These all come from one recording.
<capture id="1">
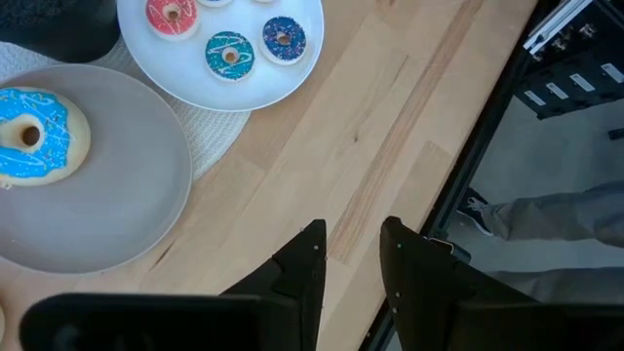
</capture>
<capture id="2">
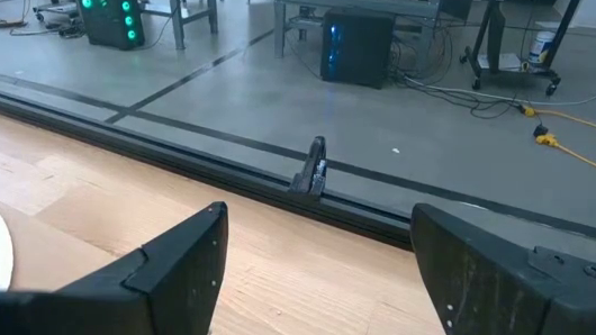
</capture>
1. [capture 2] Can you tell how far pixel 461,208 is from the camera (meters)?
That's 1.568m.
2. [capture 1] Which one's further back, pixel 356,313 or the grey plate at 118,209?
That's pixel 356,313.
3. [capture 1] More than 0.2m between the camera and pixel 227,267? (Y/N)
Y
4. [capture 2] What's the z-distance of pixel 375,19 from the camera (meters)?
Looks like 2.309m.
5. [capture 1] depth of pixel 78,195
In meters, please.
Pixel 78,195 sits about 0.289m away.
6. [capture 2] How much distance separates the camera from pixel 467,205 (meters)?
1.592m.
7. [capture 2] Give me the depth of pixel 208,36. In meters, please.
It's roughly 3.345m from the lens.
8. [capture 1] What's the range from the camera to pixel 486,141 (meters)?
It's about 0.404m away.
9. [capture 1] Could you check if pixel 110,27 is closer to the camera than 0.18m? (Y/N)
N
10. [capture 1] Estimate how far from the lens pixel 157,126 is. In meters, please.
It's 0.306m away.
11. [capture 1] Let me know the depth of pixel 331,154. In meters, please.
Somewhere near 0.354m.
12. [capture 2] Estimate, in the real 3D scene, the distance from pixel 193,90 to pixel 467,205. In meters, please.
Close to 1.767m.
